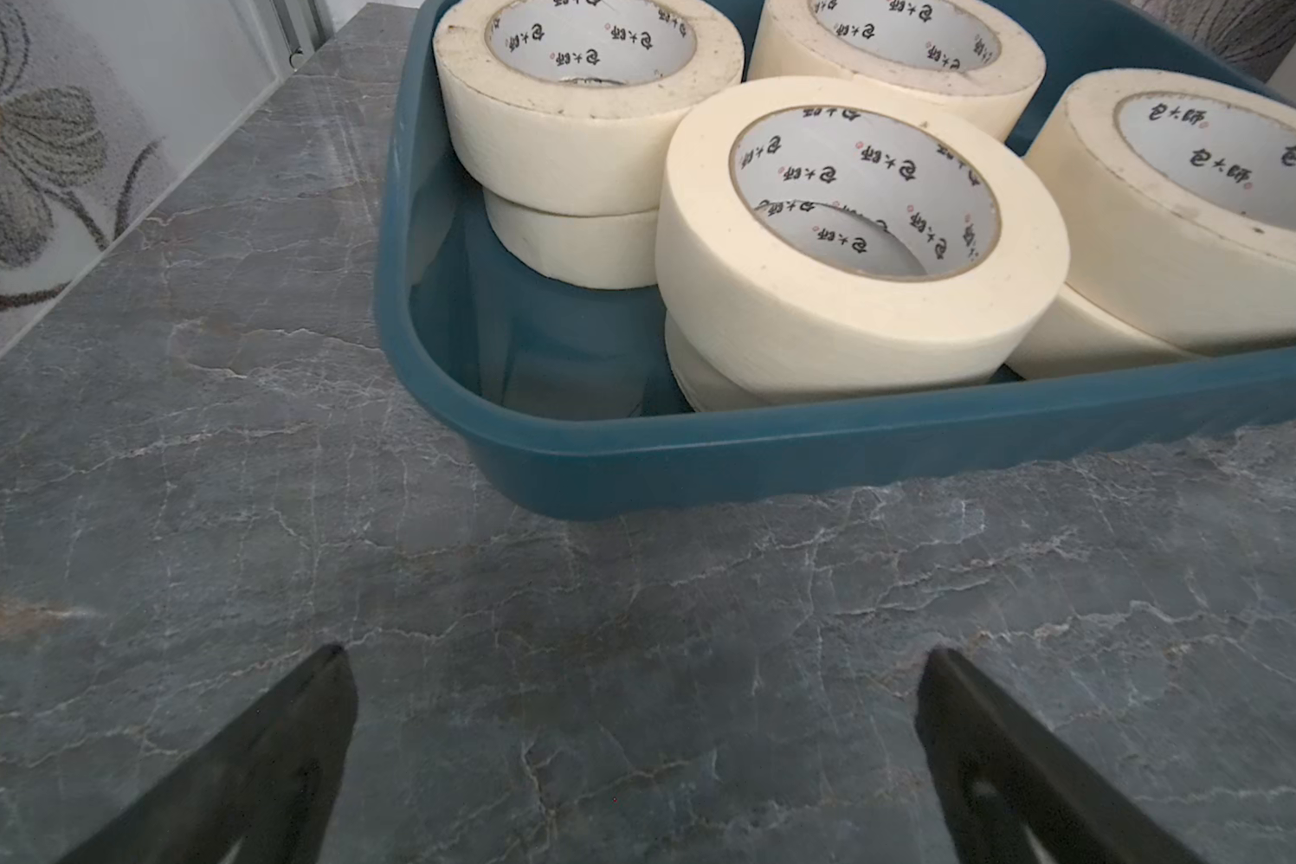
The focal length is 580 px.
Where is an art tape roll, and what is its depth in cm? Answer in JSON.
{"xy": [577, 62], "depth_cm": 24.7}
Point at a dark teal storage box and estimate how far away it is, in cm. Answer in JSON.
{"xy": [531, 358], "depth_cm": 22.5}
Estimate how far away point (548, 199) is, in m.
0.21
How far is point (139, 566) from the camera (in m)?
0.17
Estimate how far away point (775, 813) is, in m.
0.14
